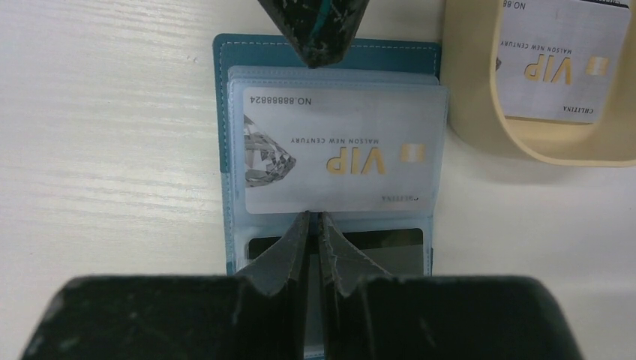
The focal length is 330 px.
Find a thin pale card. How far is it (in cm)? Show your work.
Position in the image: (343, 145)
Edge pixels: (245, 150), (441, 149)
Span in pixels = √((441 − 245)² + (150 − 149)²) = 196 px
Physical span ≈ 8.9 cm
Distance from the camera = focal length × physical span ÷ span in pixels = 330 × 8.9 ÷ 196 = 15.0 cm
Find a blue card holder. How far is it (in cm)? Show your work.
Position in the image: (387, 69)
Edge pixels: (221, 154), (441, 155)
Span in pixels = √((441 − 221)² + (155 − 154)²) = 220 px
Physical span ≈ 10.1 cm
Distance from the camera = focal length × physical span ÷ span in pixels = 330 × 10.1 ÷ 220 = 15.2 cm
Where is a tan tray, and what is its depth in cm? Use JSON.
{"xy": [597, 144], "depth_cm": 16.2}
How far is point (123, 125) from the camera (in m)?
0.14
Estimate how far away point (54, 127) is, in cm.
13.4
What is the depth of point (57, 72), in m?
0.13
